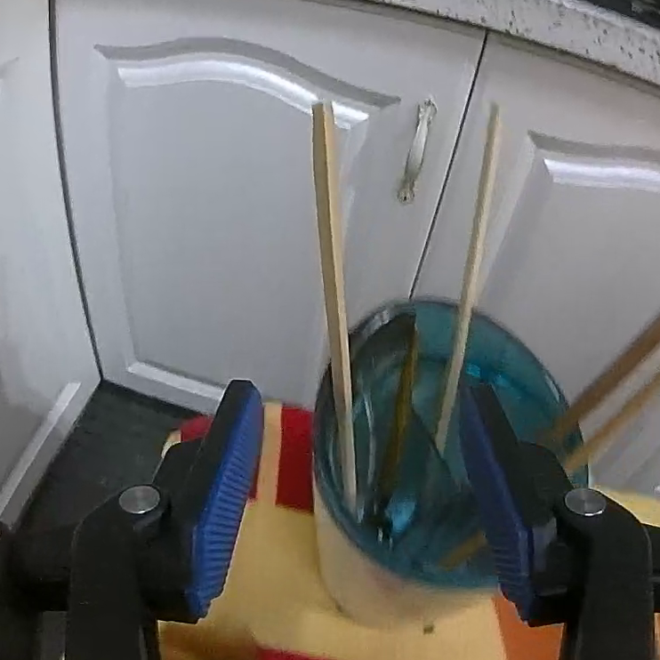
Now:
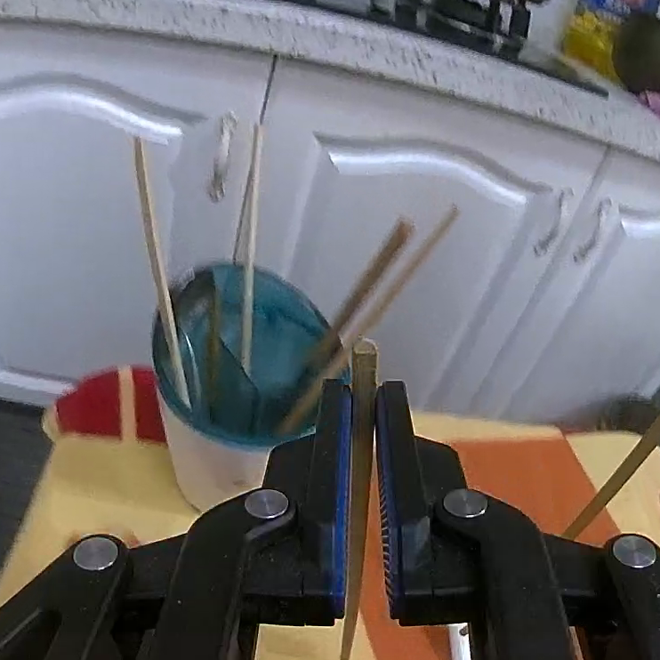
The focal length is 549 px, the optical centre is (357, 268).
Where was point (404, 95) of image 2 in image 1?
[636, 95]
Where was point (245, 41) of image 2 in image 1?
[451, 10]
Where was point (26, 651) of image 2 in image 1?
on the gripper
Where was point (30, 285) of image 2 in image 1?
[177, 276]
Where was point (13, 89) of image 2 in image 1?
[166, 54]
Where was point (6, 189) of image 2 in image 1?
[154, 169]
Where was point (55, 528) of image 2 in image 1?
hidden
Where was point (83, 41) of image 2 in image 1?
[250, 1]
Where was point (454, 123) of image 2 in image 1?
out of view
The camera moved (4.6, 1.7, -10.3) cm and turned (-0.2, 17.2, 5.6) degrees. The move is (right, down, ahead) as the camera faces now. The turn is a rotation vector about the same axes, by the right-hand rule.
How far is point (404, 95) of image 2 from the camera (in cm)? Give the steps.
Match in image 1: (636, 95)
Lens distortion: too large to triangulate
Depth by eye ≈ 59.5 cm
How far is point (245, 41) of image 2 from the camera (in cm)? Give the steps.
Match in image 1: (451, 10)
Lens distortion: too large to triangulate
Depth by eye ≈ 51.4 cm
